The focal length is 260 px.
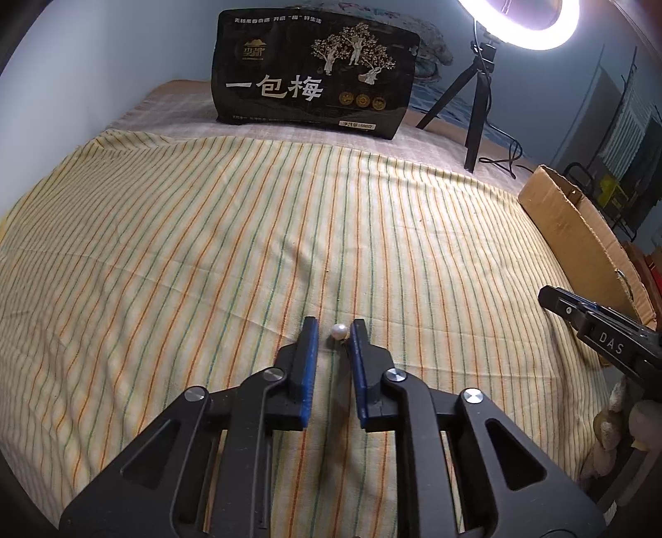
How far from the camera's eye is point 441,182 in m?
0.239

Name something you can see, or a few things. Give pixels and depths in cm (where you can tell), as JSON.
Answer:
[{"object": "ring light", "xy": [533, 25]}, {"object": "pearl earring", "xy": [338, 331], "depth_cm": 12.0}, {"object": "cardboard box", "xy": [579, 231]}, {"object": "black snack bag", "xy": [310, 74], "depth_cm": 23.2}]

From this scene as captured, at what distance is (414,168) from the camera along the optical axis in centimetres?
24.5

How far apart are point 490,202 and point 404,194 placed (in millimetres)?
118

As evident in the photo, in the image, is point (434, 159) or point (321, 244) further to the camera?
point (434, 159)

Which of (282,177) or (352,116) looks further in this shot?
(352,116)

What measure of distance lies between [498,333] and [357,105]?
0.275 meters

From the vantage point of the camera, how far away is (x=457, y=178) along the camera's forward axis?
251 millimetres

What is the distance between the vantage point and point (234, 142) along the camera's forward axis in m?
0.208

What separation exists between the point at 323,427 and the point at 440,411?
0.055 meters

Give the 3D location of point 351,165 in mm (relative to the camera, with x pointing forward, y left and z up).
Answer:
(223, -18, 89)

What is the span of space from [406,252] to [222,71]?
0.274 metres

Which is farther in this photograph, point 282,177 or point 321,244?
point 282,177

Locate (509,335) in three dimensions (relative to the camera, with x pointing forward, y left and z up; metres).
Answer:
(0.138, -0.121, -0.050)

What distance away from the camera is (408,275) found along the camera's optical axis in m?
0.156

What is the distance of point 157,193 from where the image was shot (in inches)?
6.15

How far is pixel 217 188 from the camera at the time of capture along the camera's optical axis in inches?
6.76

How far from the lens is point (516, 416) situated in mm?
102
